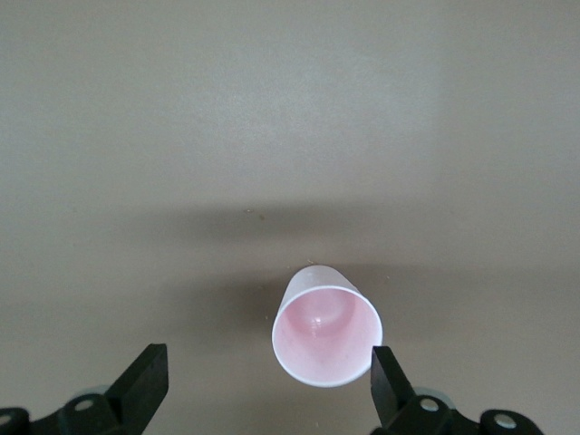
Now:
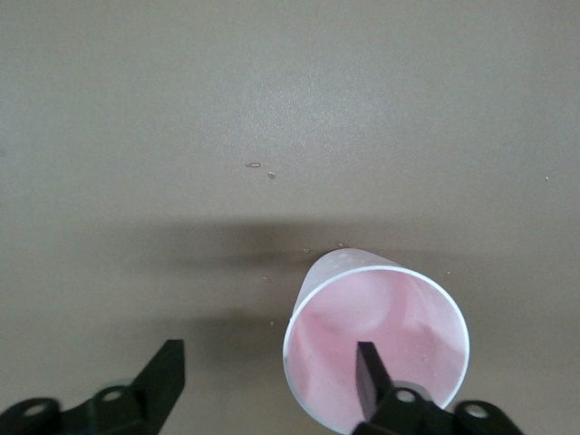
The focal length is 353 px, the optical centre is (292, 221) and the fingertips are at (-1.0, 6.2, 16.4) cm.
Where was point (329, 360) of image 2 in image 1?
[304, 341]
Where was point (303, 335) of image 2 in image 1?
[286, 324]
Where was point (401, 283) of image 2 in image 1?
[351, 299]
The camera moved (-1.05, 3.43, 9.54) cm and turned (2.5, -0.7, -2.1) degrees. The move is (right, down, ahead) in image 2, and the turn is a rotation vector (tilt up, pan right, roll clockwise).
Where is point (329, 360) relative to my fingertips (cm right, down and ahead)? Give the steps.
In image 1: (304, 341)
Lens distortion: small
Without the rotation = (304, 341) rotated by (-2.5, 0.7, 2.1) degrees = (304, 359)
Shift in x = 304 - 329 = -25 px
Pixels from centre = 304 - 292 = 12 px
Depth = (focal length * move right - pixels from centre * move ahead) / shift = (353 * (-1.05) - 12 * 9.54) / (-25) = (-370.65 - 114.48) / (-25) = -485.13 / (-25) = 19.4 cm
Right of the camera = (x - centre x) * depth / focal length = (329 - 292) * 19.4 / 353 = 2.0 cm
Down from the camera = (y - centre y) * depth / focal length = (360 - 221) * 19.4 / 353 = 7.6 cm
Offset = (right, down, depth) - fingertips = (2.0, 7.6, 19.4) - (-1.0, 6.2, 16.4) = (3.0, 1.4, 3.0) cm
Between the fingers? no
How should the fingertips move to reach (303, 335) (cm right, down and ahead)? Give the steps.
In image 1: (286, 324)
Lens distortion: small
Without the rotation = (286, 324) rotated by (-2.5, 0.7, 2.1) degrees = (286, 341)
Shift in x = 286 - 303 = -17 px
Pixels from centre = 286 - 292 = -6 px
Depth = (focal length * move right - pixels from centre * move ahead) / shift = (353 * (-1.05) - (-6) * 9.54) / (-17) = (-370.65 - (-57.24)) / (-17) = -313.41 / (-17) = 18.4 cm
Right of the camera = (x - centre x) * depth / focal length = (303 - 292) * 18.4 / 353 = 0.6 cm
Down from the camera = (y - centre y) * depth / focal length = (335 - 221) * 18.4 / 353 = 5.9 cm
Offset = (right, down, depth) - fingertips = (0.6, 5.9, 18.4) - (-1.0, 6.2, 16.4) = (1.6, -0.3, 2.0) cm
Between the fingers? no
